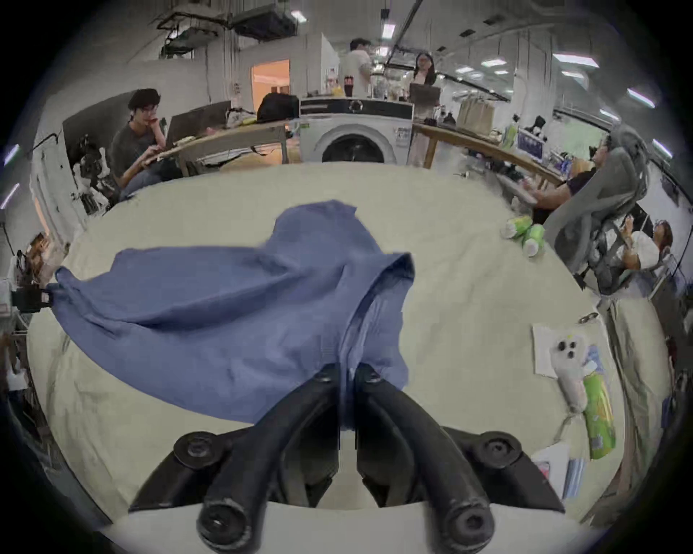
Which one is more in the foreground, point (479, 168) or point (361, 196)?
=> Point (361, 196)
Which one is closer up, point (174, 207) or point (273, 273)?
=> Point (273, 273)
Is point (518, 216) nearer to the camera than point (247, 212), or the other way round?
=> Point (247, 212)
What's the z-distance of point (290, 196) from the camera? A rough figure will do.
=> 48cm
